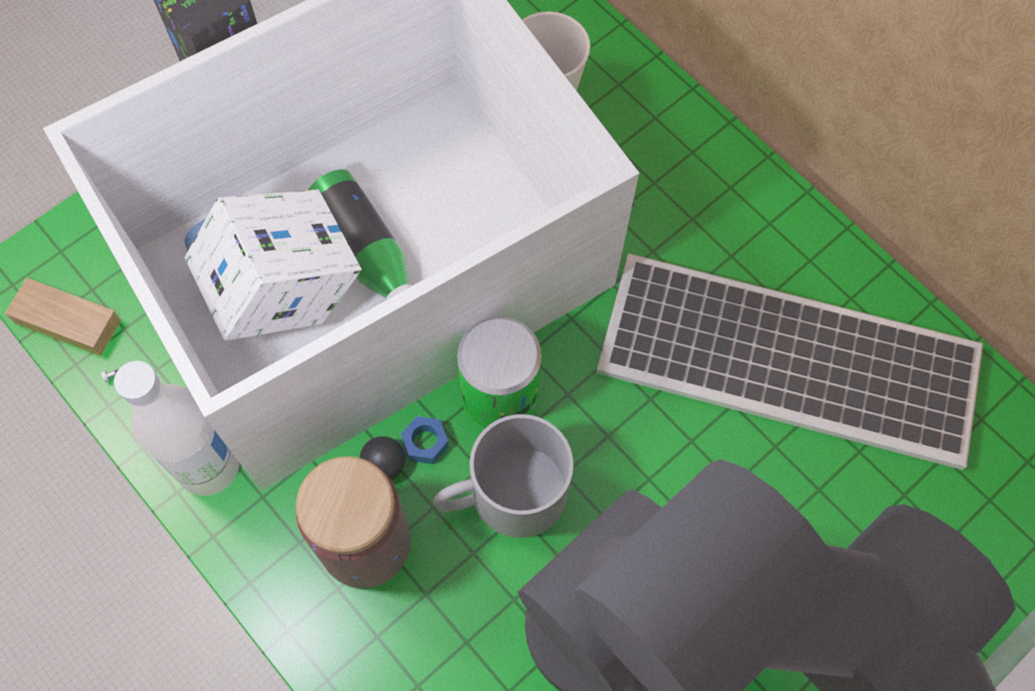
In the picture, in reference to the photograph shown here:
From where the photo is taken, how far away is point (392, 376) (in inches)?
40.09

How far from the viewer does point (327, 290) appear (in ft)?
3.378

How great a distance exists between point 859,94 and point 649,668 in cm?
65.8

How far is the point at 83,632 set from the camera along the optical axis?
1736mm

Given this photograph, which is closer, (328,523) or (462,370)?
(328,523)

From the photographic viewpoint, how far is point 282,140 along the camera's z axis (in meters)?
1.148

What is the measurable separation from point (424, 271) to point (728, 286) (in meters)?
0.304

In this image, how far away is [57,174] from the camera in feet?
6.667

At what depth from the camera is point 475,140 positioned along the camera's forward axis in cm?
121.4

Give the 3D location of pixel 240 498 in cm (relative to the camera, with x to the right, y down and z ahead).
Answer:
(-25.8, 14.3, 106.8)

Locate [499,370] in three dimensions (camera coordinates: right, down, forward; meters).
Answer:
(-0.016, 0.022, 1.002)

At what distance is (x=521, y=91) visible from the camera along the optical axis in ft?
3.510

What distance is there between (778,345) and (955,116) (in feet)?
0.863

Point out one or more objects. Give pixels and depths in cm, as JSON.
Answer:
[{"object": "bottle", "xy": [365, 234], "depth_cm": 111.1}, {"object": "ball", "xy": [385, 455], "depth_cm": 104.2}]

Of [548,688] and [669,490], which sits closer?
[548,688]

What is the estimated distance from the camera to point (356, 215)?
44.04 inches

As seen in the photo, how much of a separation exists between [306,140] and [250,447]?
358 millimetres

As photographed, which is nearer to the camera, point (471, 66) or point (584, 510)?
point (584, 510)
